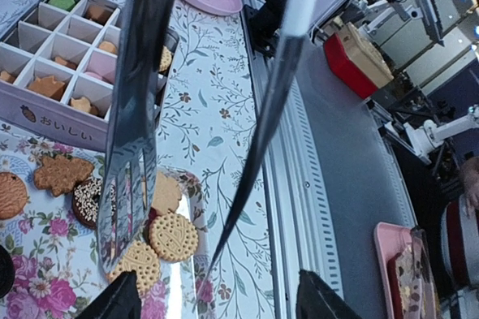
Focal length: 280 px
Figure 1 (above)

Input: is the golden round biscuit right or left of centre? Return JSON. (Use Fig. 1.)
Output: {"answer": "left"}
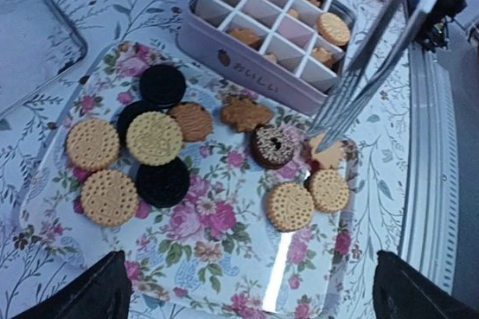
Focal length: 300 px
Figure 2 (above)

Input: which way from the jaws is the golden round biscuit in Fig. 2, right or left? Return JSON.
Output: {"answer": "left"}
